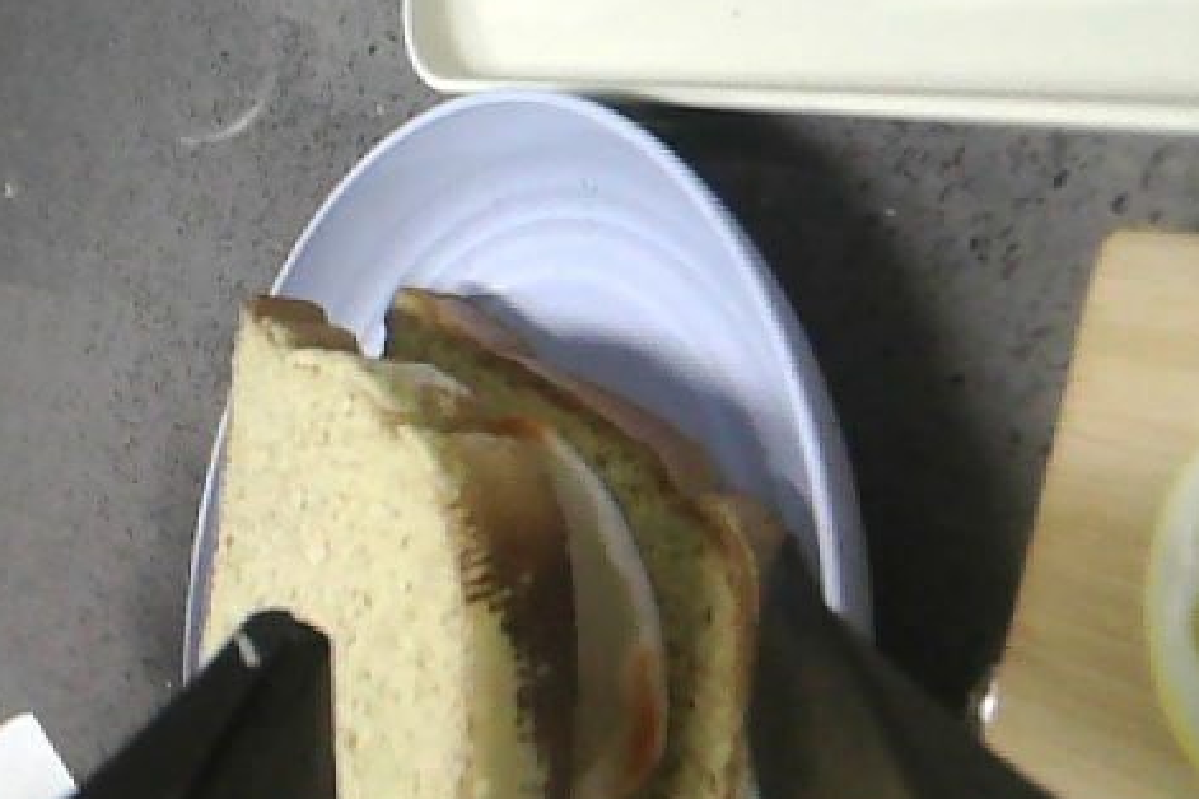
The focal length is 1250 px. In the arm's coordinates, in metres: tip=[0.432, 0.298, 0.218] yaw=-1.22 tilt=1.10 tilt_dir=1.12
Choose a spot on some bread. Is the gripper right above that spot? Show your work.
Bread: at (390, 515)
Where the gripper would land: (1065, 714)
Offset right in the image ≈ -0.076 m
Offset up in the image ≈ 0.034 m
Image right, in the arm's axes = (cos(yaw), sin(yaw)) = (cos(-1.22), sin(-1.22)) = (0.344, -0.939)
Image up, in the arm's axes = (-sin(yaw), cos(yaw)) = (0.939, 0.344)
Move = offset right × image right + offset up × image up = -0.076 × (0.344, -0.939) + 0.034 × (0.939, 0.344) = (0.006, 0.083) m
New position = tip + move = (0.432, 0.298) + (0.006, 0.083) = (0.438, 0.381) m
Distance to move = √(0.006² + 0.083²) = 0.083 m
Lined up (within 0.02 m)? 0.083 ≥ 0.02, so no
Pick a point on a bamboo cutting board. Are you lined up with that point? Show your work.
Bamboo cutting board: at (1197, 319)
Where the gripper would land: (1065, 714)
Offset right in the image ≈ 0.028 m
Offset up in the image ≈ 0.045 m
Image right, in the arm's axes = (cos(yaw), sin(yaw)) = (cos(-1.22), sin(-1.22)) = (0.344, -0.939)
Image up, in the arm's axes = (-sin(yaw), cos(yaw)) = (0.939, 0.344)
Move = offset right × image right + offset up × image up = 0.028 × (0.344, -0.939) + 0.045 × (0.939, 0.344) = (0.052, -0.011) m
New position = tip + move = (0.432, 0.298) + (0.052, -0.011) = (0.484, 0.287) m
Distance to move = √(0.052² + (-0.011)²) = 0.053 m
Lined up (within 0.02 m)? 0.053 ≥ 0.02, so no
